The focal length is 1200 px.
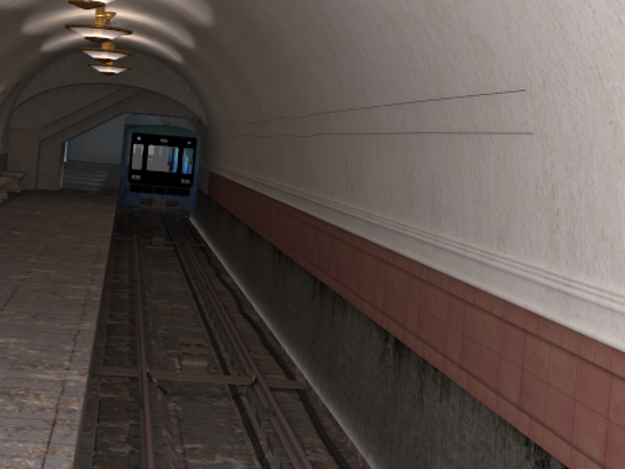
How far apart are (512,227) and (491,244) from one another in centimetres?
44

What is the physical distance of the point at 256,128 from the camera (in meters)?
20.5

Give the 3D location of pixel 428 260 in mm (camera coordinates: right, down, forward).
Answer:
(852, 184, 9075)

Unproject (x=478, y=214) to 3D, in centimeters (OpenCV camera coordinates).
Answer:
(106, -14, 787)

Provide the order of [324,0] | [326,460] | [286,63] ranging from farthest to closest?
[286,63]
[326,460]
[324,0]

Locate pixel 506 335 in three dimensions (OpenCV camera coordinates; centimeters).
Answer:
(113, 58, 728)

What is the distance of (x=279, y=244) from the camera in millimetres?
17540

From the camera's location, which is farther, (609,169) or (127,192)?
(127,192)

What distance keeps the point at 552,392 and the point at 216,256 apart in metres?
22.5

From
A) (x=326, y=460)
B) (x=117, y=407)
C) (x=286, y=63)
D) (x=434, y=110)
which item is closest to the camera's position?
(x=434, y=110)

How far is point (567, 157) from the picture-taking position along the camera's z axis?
6.24 m

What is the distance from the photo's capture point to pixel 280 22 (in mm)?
13034

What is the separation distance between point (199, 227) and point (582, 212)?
31208 millimetres

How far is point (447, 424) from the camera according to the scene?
8.73 m

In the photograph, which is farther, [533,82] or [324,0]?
[324,0]

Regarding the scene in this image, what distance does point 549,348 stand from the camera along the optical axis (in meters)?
6.57

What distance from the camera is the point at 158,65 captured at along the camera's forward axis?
3170 centimetres

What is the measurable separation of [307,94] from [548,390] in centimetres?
790

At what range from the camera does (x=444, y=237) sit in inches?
340

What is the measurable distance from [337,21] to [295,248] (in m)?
5.83

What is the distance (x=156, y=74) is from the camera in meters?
31.7

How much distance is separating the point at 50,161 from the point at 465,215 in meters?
27.1

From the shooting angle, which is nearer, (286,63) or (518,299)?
(518,299)
